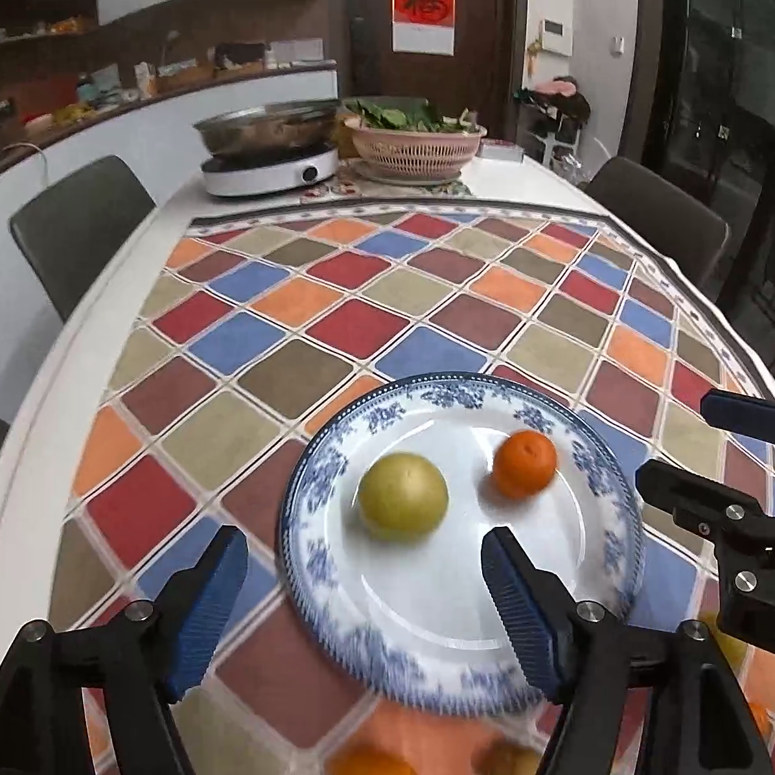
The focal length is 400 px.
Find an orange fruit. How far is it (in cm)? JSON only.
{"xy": [525, 461], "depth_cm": 21.5}
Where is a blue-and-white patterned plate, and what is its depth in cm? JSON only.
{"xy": [406, 616], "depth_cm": 19.0}
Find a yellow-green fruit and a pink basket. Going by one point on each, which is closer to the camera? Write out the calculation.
Yellow-green fruit: pixel (402, 496), depth ≈ 19.3 cm
Pink basket: pixel (399, 154), depth ≈ 51.5 cm
Comparison: 19.3 < 51.5
Closer: yellow-green fruit
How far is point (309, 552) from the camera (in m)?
0.21
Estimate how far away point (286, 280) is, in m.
0.39
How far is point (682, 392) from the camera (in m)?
0.29
